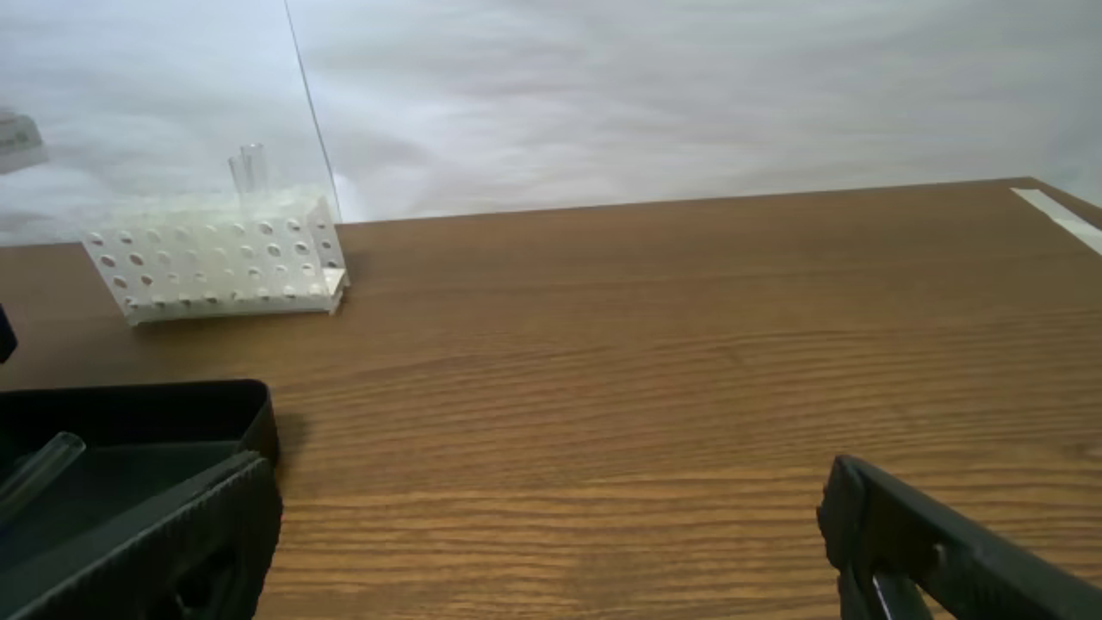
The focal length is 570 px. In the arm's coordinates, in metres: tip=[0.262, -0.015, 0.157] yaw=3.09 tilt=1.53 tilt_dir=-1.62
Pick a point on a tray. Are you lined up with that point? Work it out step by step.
Tray: at (140, 422)
Spot straight below the gripper: below the image
Error right in the image ≈ -0.263 m
Error up in the image ≈ 0.188 m
Image right, in the arm's axes = (cos(yaw), sin(yaw)) = (cos(3.09), sin(3.09)) = (-0.999, 0.052)
Image up, in the arm's axes = (-sin(yaw), cos(yaw)) = (-0.052, -0.999)
Move = error right · image right + error up · image up = -0.263 · (-0.999, 0.052) + 0.188 · (-0.052, -0.999) = (0.253, -0.201) m
New position = tip + move = (0.262, -0.015) + (0.253, -0.201) = (0.515, -0.216) m
Length of the move = √(0.253² + (-0.201)²) = 0.323 m
Lined up (within 0.02 m)? 0.323 ≥ 0.02, so no
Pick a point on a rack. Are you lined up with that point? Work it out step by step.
Rack: at (217, 260)
Spot straight below the gripper: below the image
Error right in the image ≈ -0.275 m
Error up in the image ≈ 0.332 m
Image right, in the arm's axes = (cos(yaw), sin(yaw)) = (cos(3.09), sin(3.09)) = (-0.999, 0.052)
Image up, in the arm's axes = (-sin(yaw), cos(yaw)) = (-0.052, -0.999)
Move = error right · image right + error up · image up = -0.275 · (-0.999, 0.052) + 0.332 · (-0.052, -0.999) = (0.257, -0.346) m
New position = tip + move = (0.262, -0.015) + (0.257, -0.346) = (0.519, -0.361) m
Length of the move = √(0.257² + (-0.346)²) = 0.431 m
Lined up (within 0.02 m)? 0.431 ≥ 0.02, so no
